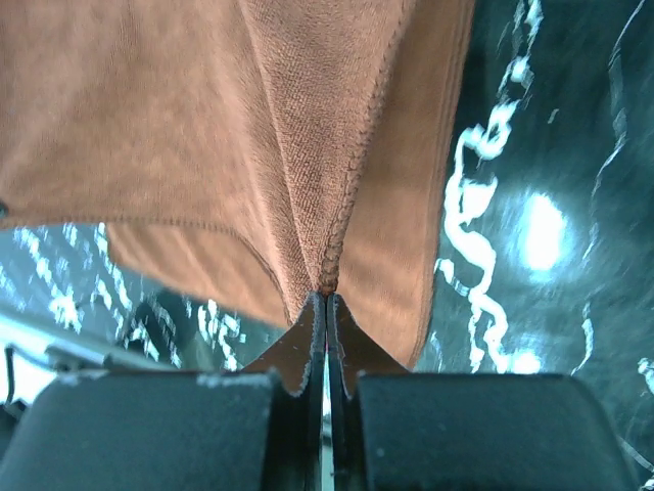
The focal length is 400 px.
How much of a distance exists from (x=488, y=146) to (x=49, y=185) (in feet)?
0.88

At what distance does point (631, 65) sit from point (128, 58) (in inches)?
9.75

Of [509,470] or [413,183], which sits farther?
[413,183]

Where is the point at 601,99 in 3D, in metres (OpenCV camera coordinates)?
(0.107, -0.059, 0.157)

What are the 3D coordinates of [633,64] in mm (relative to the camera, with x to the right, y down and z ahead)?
(113, -69, 148)

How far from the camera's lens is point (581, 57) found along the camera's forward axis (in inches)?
6.06

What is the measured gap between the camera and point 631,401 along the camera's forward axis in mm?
32

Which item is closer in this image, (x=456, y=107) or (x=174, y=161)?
(x=456, y=107)

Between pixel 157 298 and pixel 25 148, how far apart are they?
168 millimetres

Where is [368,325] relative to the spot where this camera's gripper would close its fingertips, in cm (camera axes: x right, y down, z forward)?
(2.6, 3.0, 11.4)

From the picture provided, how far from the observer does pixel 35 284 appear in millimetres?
495

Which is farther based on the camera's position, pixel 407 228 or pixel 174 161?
pixel 174 161

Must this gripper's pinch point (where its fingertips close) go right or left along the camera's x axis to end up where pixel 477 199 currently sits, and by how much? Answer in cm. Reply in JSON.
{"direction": "right", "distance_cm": 7.4}

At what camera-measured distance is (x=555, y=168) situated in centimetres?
17.5

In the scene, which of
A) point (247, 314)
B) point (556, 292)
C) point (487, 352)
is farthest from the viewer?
point (247, 314)

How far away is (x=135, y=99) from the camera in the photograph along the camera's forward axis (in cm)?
23.8

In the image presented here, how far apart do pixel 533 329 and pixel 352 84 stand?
0.16 meters

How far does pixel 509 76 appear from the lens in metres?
0.17

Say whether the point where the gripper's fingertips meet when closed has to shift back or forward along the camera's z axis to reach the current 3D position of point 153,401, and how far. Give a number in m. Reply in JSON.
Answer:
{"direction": "back", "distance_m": 0.117}

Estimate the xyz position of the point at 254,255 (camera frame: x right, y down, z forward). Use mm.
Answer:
(-54, 4, 284)

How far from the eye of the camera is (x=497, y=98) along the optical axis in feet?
0.57

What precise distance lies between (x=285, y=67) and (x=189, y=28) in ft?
0.28

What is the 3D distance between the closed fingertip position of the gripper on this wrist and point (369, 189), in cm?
8.9

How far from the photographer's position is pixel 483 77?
172mm

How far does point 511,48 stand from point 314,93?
84 mm

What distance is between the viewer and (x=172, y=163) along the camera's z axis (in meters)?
0.24

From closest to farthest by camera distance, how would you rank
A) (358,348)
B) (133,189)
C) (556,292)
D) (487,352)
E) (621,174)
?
(358,348)
(621,174)
(556,292)
(487,352)
(133,189)
